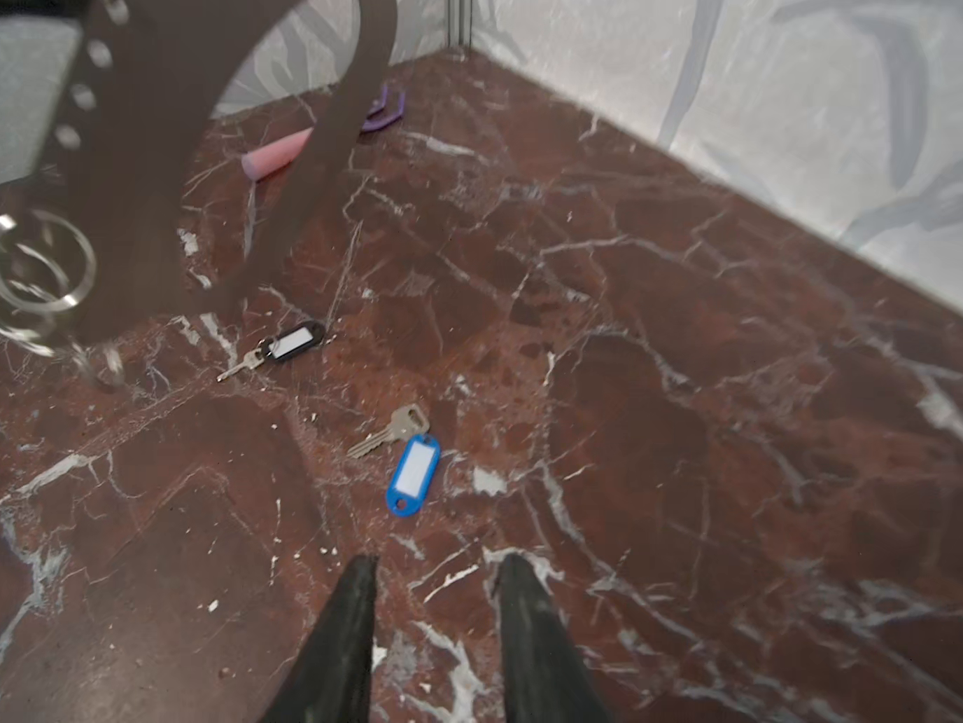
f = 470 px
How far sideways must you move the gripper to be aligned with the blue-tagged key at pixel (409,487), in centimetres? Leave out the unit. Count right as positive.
-1.1
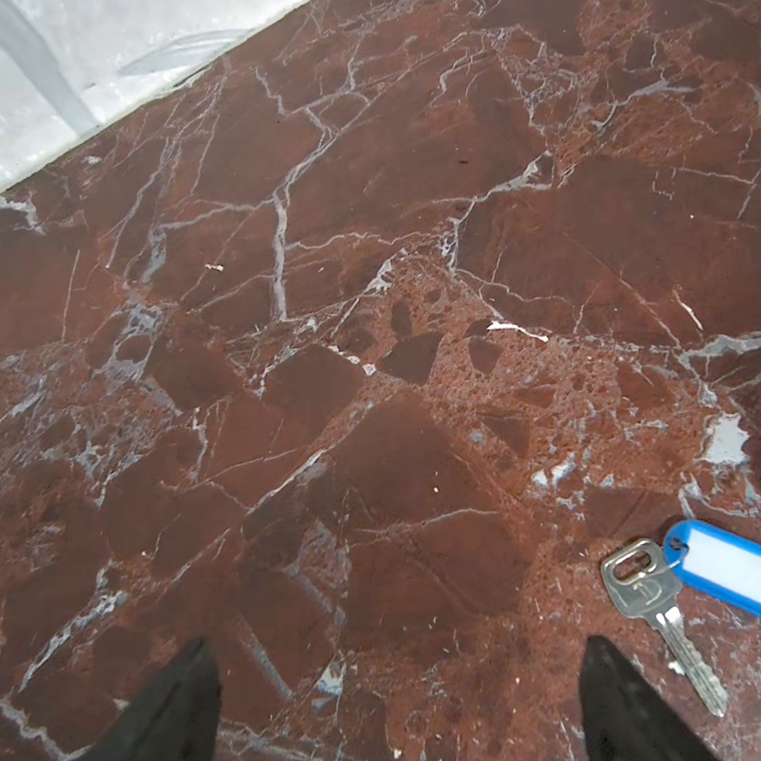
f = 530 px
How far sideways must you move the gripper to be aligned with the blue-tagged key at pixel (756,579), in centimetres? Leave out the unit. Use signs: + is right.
12.6
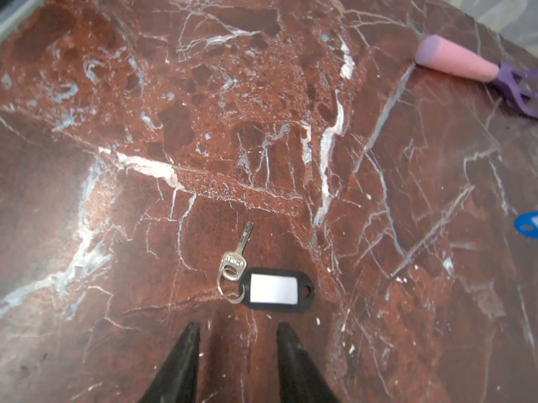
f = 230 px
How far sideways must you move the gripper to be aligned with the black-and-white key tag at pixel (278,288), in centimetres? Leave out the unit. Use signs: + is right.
2.7
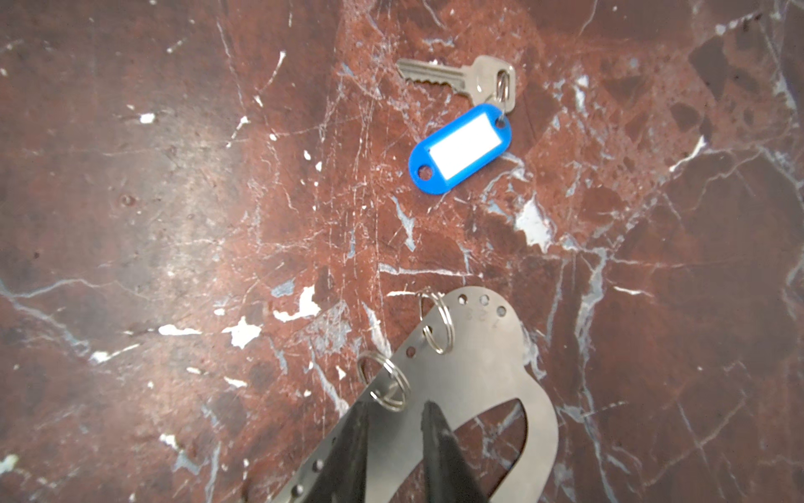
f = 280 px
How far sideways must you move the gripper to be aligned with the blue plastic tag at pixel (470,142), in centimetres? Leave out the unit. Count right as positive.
3.5
